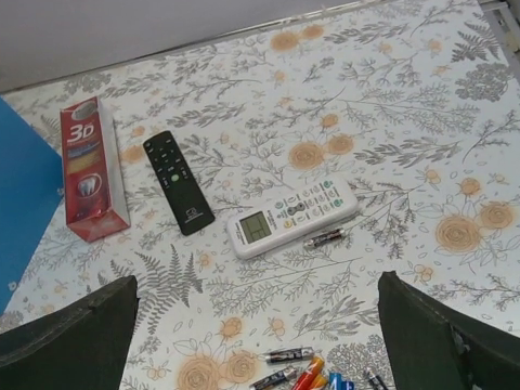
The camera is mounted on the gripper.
* **fingertip-to-white remote at <327, 200> lateral offset (millimetres):** right: 66
* **lateral correction for the battery at <286, 374>:** right
* **depth to the white remote at <327, 200> (millimetres):** 425
* **the slim black remote control distance (gripper tips) (millimetres):** 327
* **gripper advance to level with the battery at <286, 374> (millimetres):** 62
